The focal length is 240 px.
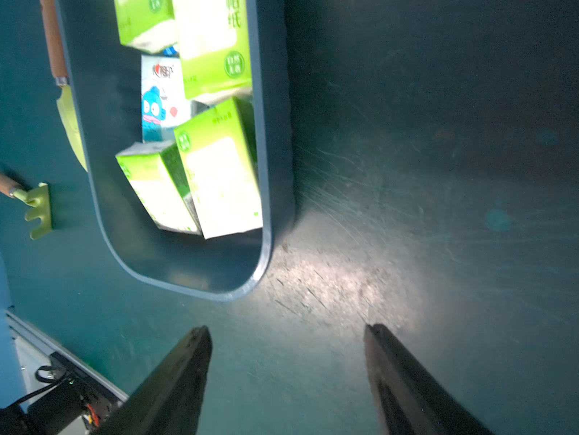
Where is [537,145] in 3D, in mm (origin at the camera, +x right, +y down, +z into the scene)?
(129, -35, 131)

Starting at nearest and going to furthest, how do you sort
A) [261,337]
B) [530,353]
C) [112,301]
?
[530,353]
[261,337]
[112,301]

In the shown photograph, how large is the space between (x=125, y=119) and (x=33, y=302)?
50.2 centimetres

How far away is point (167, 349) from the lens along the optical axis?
30.3cm

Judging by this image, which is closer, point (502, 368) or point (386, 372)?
point (386, 372)

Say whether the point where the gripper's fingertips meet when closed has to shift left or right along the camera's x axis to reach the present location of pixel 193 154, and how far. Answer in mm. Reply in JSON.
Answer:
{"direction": "left", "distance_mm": 63}

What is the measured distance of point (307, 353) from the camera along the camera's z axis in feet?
0.71

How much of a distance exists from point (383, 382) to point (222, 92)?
0.15 metres

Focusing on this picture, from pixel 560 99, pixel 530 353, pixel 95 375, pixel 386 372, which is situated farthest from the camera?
pixel 95 375

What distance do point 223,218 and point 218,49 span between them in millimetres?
90

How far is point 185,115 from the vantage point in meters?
0.18

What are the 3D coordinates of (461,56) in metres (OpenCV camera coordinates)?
(0.094, -0.082, 0.134)

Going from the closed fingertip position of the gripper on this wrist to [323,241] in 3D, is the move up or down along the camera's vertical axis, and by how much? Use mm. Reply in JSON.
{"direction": "up", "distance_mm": 32}

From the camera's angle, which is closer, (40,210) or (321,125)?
(321,125)

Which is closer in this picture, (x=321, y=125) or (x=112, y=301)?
(x=321, y=125)

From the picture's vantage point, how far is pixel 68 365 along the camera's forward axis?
1.421 ft

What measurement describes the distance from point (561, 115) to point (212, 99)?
0.605 feet

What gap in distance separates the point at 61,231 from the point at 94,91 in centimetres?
27.9

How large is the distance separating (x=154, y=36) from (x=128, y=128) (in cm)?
8.9

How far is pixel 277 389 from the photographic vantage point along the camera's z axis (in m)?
0.24

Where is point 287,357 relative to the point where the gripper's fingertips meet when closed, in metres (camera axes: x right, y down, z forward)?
(-0.003, 0.070, 0.130)

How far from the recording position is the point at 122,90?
8.10 inches

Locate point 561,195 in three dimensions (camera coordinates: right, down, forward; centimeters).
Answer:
(14.2, -1.0, 13.2)

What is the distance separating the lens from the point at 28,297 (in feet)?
1.55

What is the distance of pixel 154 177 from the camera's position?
0.601 feet

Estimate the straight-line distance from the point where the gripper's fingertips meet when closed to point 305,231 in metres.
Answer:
0.11

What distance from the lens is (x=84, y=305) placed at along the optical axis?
0.38 metres
